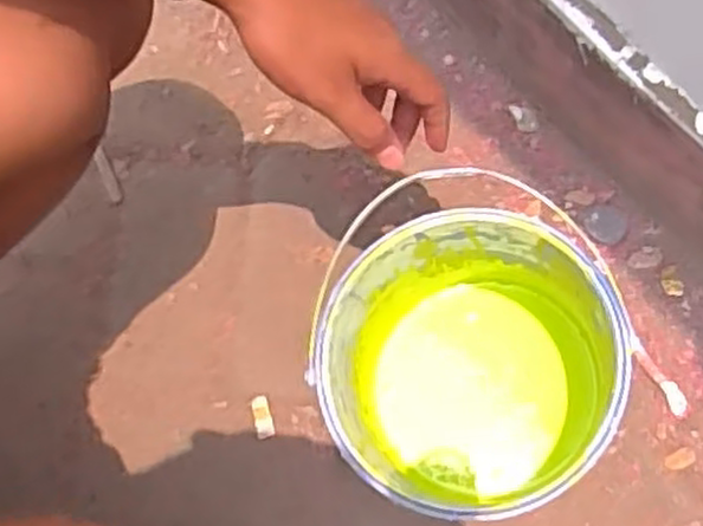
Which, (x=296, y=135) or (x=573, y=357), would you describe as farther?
(x=296, y=135)

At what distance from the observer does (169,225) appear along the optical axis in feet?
2.507

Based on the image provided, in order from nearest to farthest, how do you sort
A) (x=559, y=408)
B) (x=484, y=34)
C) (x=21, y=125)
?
(x=21, y=125) → (x=559, y=408) → (x=484, y=34)

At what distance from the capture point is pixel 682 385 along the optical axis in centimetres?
63.8

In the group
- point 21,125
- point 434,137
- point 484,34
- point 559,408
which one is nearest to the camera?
point 21,125

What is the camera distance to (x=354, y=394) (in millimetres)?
581

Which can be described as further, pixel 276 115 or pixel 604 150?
pixel 276 115

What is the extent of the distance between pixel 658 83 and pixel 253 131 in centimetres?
35.0

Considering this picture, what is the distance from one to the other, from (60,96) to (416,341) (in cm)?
31.1

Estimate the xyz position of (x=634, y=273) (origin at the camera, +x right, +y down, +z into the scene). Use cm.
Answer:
(22.7, 0.8, 67.4)

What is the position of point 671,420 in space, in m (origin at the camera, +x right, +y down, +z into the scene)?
(0.247, 0.121, 0.636)

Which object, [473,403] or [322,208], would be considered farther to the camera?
[322,208]

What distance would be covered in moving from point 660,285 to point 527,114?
0.596 feet

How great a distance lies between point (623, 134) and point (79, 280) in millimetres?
469

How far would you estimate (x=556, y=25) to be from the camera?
59.6 cm

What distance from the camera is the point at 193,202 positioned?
756 mm

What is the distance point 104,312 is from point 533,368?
14.73 inches

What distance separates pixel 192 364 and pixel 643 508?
37.5 cm

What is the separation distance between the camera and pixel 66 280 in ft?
2.567

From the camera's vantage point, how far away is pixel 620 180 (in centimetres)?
68.8

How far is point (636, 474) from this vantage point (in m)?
0.633

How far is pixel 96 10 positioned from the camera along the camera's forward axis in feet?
1.775

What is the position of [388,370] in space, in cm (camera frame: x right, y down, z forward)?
(2.9, 8.4, 67.0)
